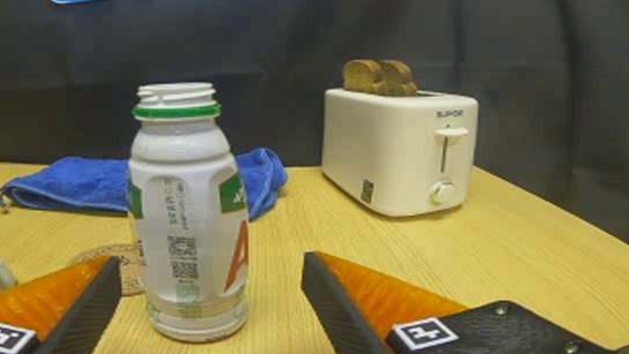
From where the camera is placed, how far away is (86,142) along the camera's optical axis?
518 millimetres

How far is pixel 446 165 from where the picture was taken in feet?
1.279

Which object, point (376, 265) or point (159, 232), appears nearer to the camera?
point (159, 232)

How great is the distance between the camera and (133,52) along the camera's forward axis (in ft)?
1.535

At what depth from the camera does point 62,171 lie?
1.382 feet

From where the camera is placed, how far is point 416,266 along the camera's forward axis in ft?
1.021

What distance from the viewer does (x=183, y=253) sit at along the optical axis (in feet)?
0.537

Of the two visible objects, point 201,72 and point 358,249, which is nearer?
point 358,249

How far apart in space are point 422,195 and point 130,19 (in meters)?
0.515

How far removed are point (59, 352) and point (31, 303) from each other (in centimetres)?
2.8

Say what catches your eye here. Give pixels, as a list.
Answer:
- water bottle [189,210]

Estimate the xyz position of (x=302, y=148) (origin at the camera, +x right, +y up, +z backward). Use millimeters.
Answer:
(-20, 55, -595)

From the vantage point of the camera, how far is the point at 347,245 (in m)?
0.349

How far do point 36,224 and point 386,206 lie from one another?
413 mm

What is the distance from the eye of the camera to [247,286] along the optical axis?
270 mm

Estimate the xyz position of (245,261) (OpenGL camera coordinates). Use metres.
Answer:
(-0.037, -0.056, -0.196)

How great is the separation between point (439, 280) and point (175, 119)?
273 millimetres
